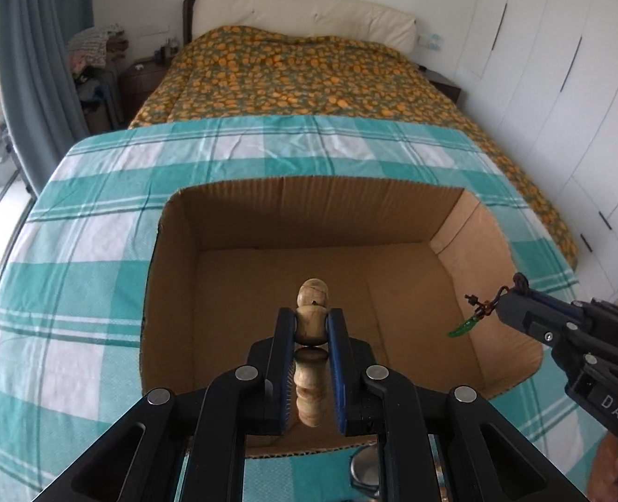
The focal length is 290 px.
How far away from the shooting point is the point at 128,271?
0.882 feet

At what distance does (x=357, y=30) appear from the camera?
1634mm

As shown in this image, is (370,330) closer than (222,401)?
No

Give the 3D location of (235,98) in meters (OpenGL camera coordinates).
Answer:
(-0.344, 0.714, -1.184)

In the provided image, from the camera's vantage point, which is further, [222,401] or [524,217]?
[524,217]

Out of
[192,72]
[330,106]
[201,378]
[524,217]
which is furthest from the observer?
[192,72]

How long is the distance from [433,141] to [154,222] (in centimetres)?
53.5

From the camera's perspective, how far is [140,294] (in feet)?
0.836

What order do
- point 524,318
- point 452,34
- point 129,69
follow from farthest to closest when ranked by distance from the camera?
1. point 452,34
2. point 129,69
3. point 524,318

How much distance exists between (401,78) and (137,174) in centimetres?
185.9

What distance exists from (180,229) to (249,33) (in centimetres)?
186.2

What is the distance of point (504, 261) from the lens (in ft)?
0.750

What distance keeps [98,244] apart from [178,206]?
164 mm

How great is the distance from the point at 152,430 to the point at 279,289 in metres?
0.222

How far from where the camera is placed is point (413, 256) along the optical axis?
1.056 ft

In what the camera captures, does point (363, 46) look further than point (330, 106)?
Yes

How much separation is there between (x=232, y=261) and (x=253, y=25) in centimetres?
198.3

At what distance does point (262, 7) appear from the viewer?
1.410m

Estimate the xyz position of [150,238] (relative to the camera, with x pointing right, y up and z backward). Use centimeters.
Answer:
(-18.4, 1.4, -29.9)

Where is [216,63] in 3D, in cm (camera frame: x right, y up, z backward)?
(-55.5, 112.5, -139.3)

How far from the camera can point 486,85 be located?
5.994ft

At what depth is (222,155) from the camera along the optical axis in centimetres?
40.7

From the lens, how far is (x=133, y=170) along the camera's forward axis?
372 mm
